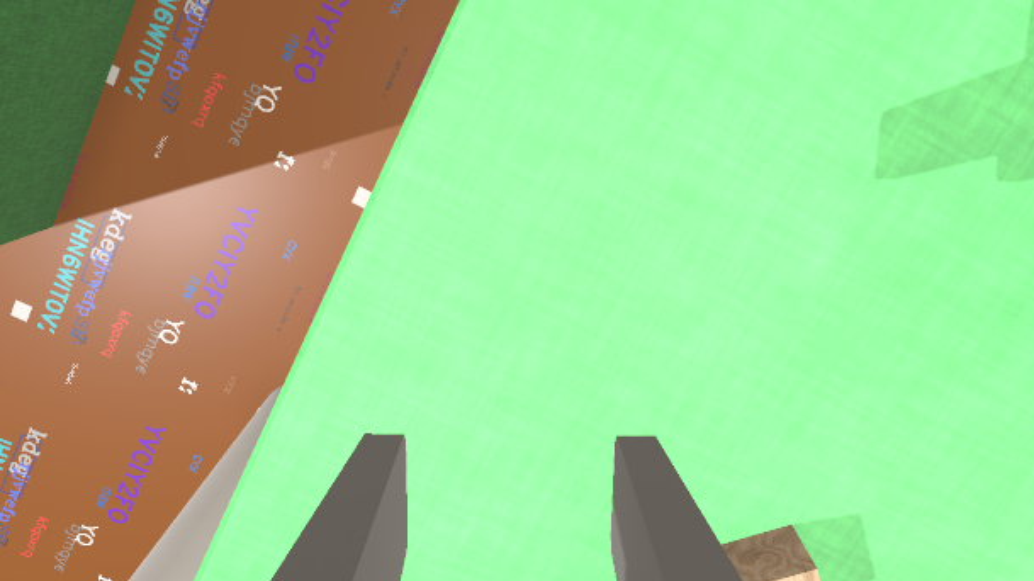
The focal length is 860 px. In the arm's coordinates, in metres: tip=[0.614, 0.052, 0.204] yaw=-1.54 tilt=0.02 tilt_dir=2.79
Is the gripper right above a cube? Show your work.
Cube: at (778, 571)
Spot straight below the gripper: (517, 260)
Offset right in the picture ≈ 0.080 m
Offset up in the picture ≈ -0.090 m
Picture right, in the arm's axes = (cos(yaw), sin(yaw)) = (cos(-1.54), sin(-1.54)) = (0.031, -1.000)
Picture up, in the arm's axes = (-sin(yaw), cos(yaw)) = (1.000, 0.031)
Move = offset right × picture right + offset up × picture up = 0.080 × (0.031, -1.000) + (-0.090) × (1.000, 0.031) = (-0.088, -0.083) m
Goal = tip + move = (0.614, 0.052) + (-0.088, -0.083) = (0.526, -0.031) m
Distance to move = √((-0.088)² + (-0.083)²) = 0.121 m
Lined up (within 0.02 m)? 0.121 ≥ 0.02, so no
